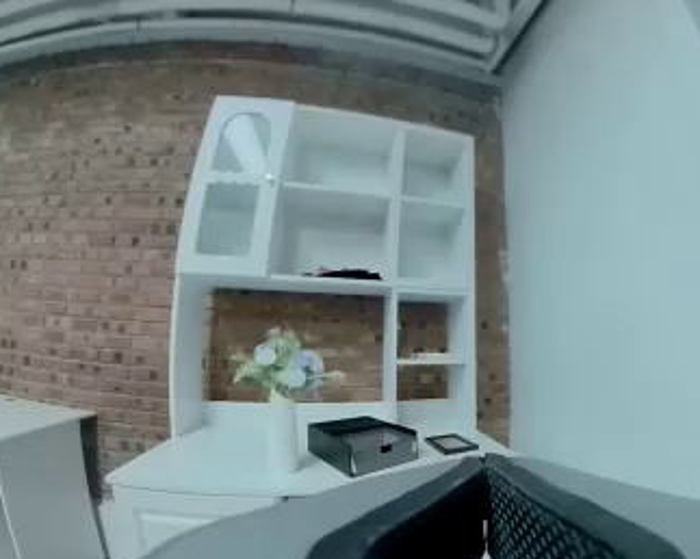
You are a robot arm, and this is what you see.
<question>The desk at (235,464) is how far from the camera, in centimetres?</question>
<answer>The camera is 79.4 cm from the desk at (235,464).</answer>
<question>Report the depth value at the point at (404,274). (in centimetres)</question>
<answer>Around 132.4 cm.</answer>
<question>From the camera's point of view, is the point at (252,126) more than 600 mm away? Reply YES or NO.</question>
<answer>YES</answer>
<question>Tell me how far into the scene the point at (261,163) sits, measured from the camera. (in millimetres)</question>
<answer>Looks like 1126 mm.</answer>
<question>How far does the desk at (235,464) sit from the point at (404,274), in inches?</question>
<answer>The distance is about 34.9 in.</answer>
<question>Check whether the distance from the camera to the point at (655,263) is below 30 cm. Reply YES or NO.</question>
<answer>NO</answer>
